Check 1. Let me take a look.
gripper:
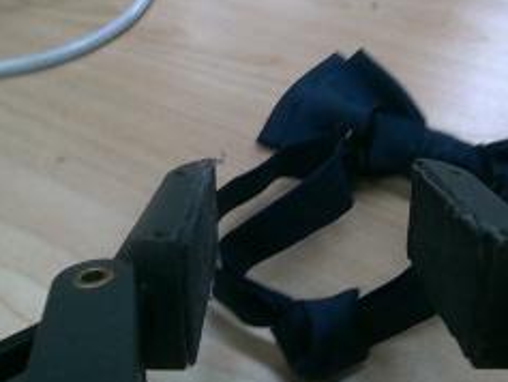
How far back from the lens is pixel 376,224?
Depth: 0.147 m.

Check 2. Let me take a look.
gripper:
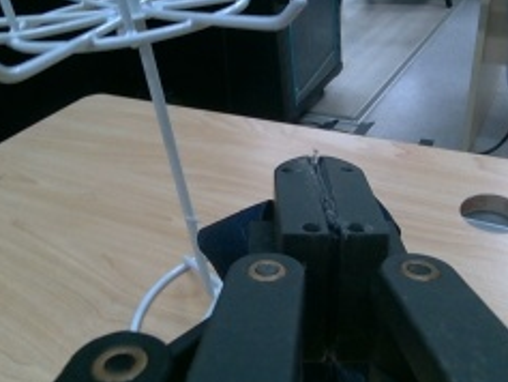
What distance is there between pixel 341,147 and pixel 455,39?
approx 2.276 m

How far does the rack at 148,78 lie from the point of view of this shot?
Approximately 0.214 m.

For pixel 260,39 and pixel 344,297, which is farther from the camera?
That's pixel 260,39.

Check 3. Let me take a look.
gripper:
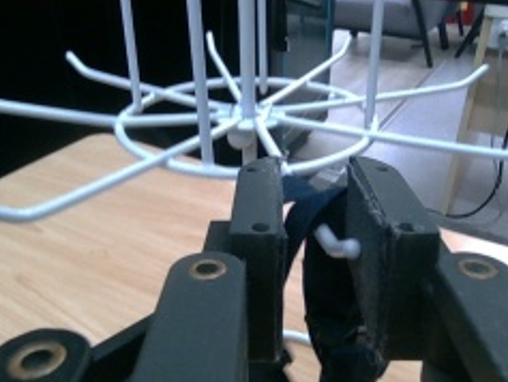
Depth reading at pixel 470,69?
Around 2.897 m.

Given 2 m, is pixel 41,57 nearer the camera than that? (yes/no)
Yes.

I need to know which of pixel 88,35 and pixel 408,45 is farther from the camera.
Pixel 408,45.

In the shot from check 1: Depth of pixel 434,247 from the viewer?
Roughly 0.086 m from the viewpoint.

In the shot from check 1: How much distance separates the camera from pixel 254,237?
Maybe 0.109 m.

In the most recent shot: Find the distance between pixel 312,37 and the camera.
Maybe 1.729 m.

